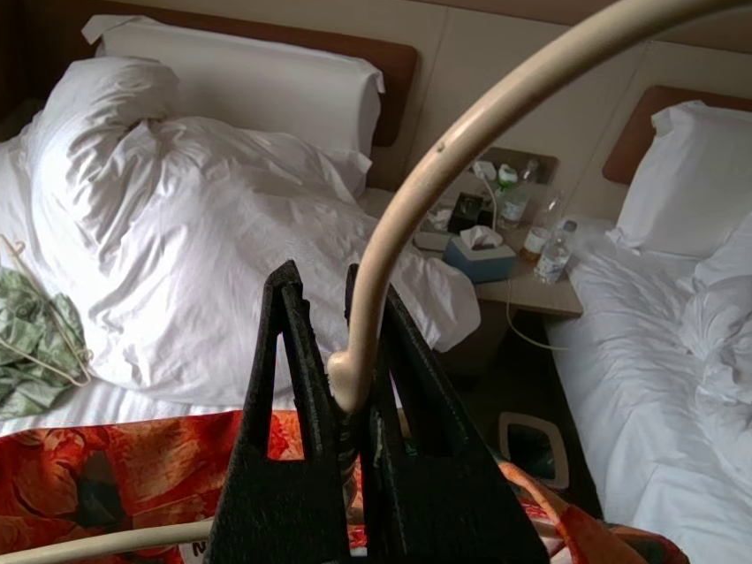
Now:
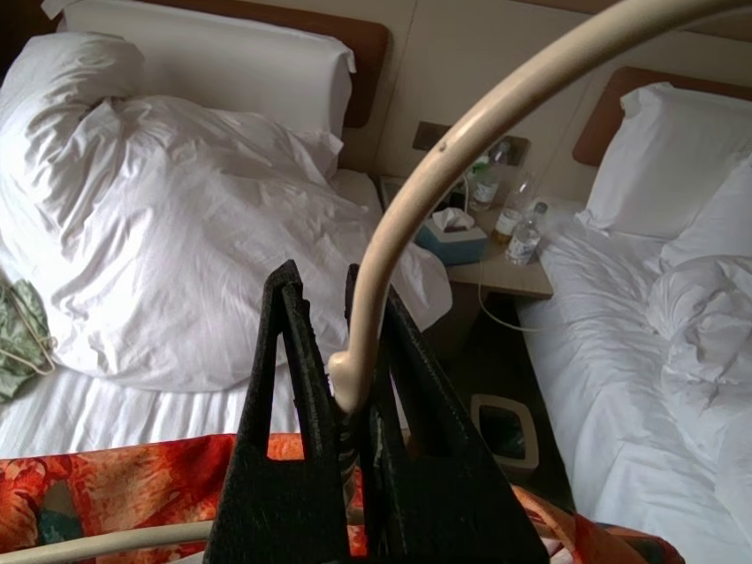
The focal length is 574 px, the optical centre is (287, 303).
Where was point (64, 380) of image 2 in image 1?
[99, 392]
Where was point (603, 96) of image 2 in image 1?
[633, 115]
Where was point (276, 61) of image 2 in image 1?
[306, 82]
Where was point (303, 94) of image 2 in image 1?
[333, 114]
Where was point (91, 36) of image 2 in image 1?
[129, 60]
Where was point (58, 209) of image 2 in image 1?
[97, 226]
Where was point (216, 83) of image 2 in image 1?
[247, 104]
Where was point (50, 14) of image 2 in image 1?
[90, 39]
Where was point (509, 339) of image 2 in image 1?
[538, 358]
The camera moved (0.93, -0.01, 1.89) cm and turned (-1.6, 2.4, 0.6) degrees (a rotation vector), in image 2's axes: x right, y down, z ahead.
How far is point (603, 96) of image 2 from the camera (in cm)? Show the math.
Same point in image 1: (633, 115)
Lens distortion: small
Corrected for the turn = (633, 115) rotated by (1.6, -2.4, -0.6) degrees = (602, 98)
Disparity in y = 98 - 96 = 2 px, too small to triangulate
Depth by eye ~ 162.8 cm
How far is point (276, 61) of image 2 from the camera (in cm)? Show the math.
Same point in image 1: (306, 82)
Lens distortion: small
Corrected for the turn = (306, 82) rotated by (1.6, -2.4, -0.6) degrees = (280, 63)
Disparity in x = 280 - 276 = 4 px, too small to triangulate
Depth by eye ~ 137.2 cm
